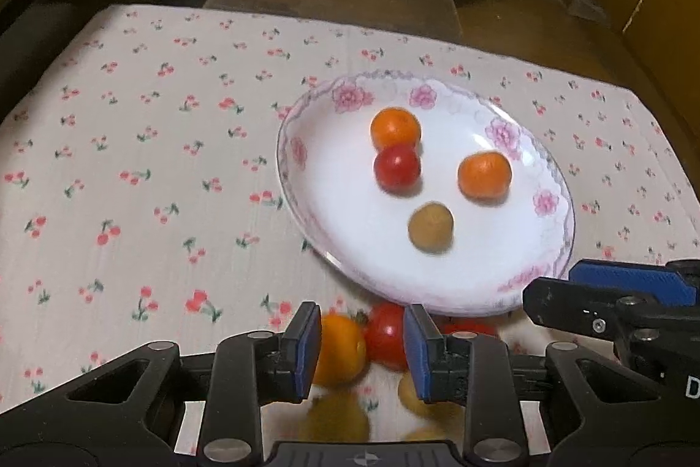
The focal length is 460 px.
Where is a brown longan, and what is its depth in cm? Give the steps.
Position in the image: (429, 227)
Opposite edges: (430, 202), (430, 254)
Size in pixels = 254 − 202 = 52 px
Real size ≈ 2.9 cm
Distance from the camera = focal length × real size ÷ size in pixels = 460 × 2.9 ÷ 52 = 25.7 cm
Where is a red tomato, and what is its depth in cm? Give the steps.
Position in the image: (396, 167)
Opposite edges: (397, 145), (397, 195)
Size in pixels = 195 − 145 = 50 px
Real size ≈ 3.0 cm
Distance from the camera = focal length × real size ÷ size in pixels = 460 × 3.0 ÷ 50 = 27.6 cm
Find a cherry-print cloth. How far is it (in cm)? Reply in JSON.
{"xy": [122, 175], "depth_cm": 24.6}
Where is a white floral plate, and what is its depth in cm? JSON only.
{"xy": [342, 224], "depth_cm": 25.4}
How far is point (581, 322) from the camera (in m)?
0.147
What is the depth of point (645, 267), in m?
0.161
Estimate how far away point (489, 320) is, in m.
0.245
